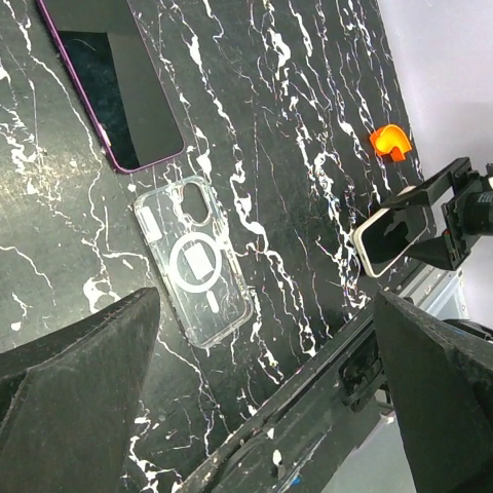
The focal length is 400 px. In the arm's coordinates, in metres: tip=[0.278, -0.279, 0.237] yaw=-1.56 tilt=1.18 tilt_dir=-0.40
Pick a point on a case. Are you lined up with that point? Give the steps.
Case: pixel (192, 252)
Spot straight below the gripper: (72, 300)
Error right in the picture ≈ 0.102 m
Error up in the picture ≈ 0.046 m
Picture right, in the arm's axes = (cos(yaw), sin(yaw)) = (cos(-1.56), sin(-1.56)) = (0.011, -1.000)
Picture up, in the arm's axes = (-sin(yaw), cos(yaw)) = (1.000, 0.011)
Move = error right × picture right + error up × picture up = 0.102 × (0.011, -1.000) + 0.046 × (1.000, 0.011) = (0.047, -0.101) m
New position = tip + move = (0.278, -0.279) + (0.047, -0.101) = (0.325, -0.380) m
Distance to move = √(0.047² + (-0.101)²) = 0.111 m
Lined up (within 0.02 m)? 0.111 ≥ 0.02, so no
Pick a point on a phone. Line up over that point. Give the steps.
Phone: pixel (97, 36)
Spot straight below the gripper: (72, 300)
Error right in the picture ≈ -0.002 m
Error up in the picture ≈ 0.210 m
Picture right, in the arm's axes = (cos(yaw), sin(yaw)) = (cos(-1.56), sin(-1.56)) = (0.011, -1.000)
Picture up, in the arm's axes = (-sin(yaw), cos(yaw)) = (1.000, 0.011)
Move = error right × picture right + error up × picture up = -0.002 × (0.011, -1.000) + 0.210 × (1.000, 0.011) = (0.210, 0.004) m
New position = tip + move = (0.278, -0.279) + (0.210, 0.004) = (0.488, -0.275) m
Distance to move = √(0.210² + 0.004²) = 0.210 m
Lined up to begin with (within 0.02 m)? 0.210 ≥ 0.02, so no
